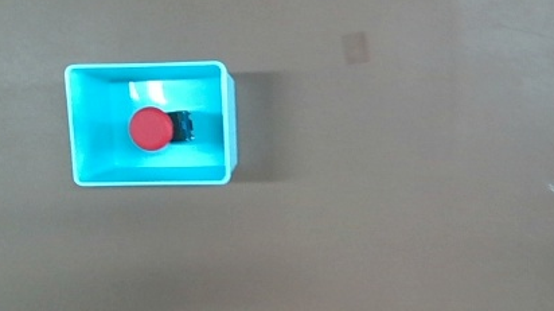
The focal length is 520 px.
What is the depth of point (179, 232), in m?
0.55
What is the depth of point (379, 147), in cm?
52.8
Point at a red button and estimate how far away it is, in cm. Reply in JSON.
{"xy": [149, 127], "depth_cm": 45.5}
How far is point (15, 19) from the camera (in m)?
0.52
